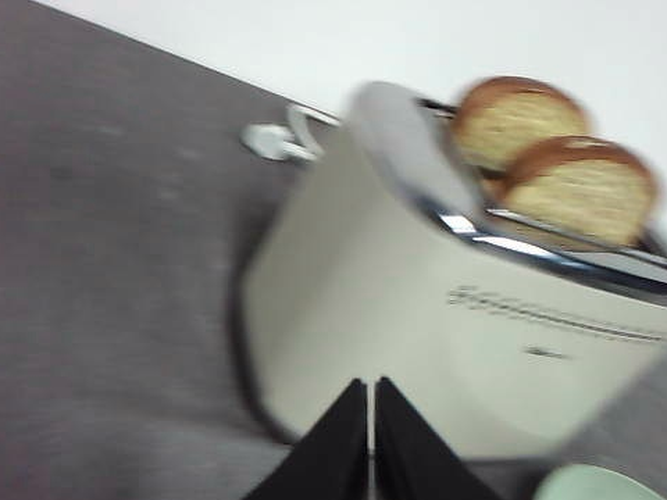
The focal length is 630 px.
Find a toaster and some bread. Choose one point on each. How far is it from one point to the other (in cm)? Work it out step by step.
Toaster: pixel (510, 322), depth ≈ 32.1 cm
Bread: pixel (588, 186), depth ≈ 32.3 cm
Offset in the image plane ≈ 8.0 cm
Depth offset = 32.3 − 32.1 = 0.2 cm
Total distance = √(offset in the image plane² + depth offset²) = √(8.0² + 0.2²) = 8.0 cm
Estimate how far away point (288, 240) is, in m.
0.373
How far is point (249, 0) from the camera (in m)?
0.686
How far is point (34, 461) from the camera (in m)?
0.293
